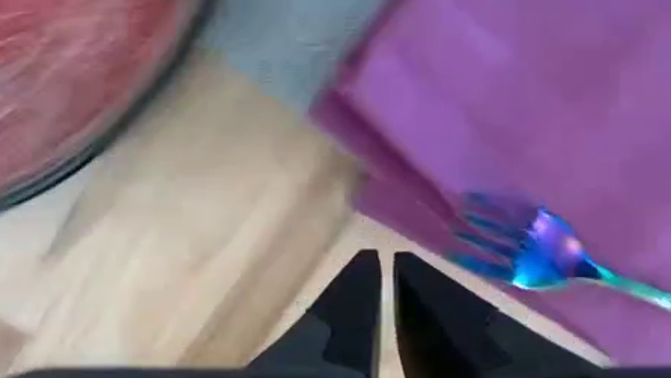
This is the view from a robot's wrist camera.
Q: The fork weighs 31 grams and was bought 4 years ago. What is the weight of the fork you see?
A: The fork weighs 31 grams.
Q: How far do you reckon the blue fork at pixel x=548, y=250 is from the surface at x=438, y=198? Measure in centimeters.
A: Looks like 4.0 centimetres.
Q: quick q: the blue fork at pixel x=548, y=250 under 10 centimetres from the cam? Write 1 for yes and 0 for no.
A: 0
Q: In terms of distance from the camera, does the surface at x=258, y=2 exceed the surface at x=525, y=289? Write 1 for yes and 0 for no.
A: 0
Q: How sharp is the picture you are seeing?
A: It is quite blurry, especially on the left side.
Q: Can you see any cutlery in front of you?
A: Yes, a fork.
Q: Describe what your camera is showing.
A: A shiny, iridescent fork lies on folded purple cloth over a pale wooden surface, with a round, dark-rimmed reddish object at the top left and black gripper fingers at the bottom.
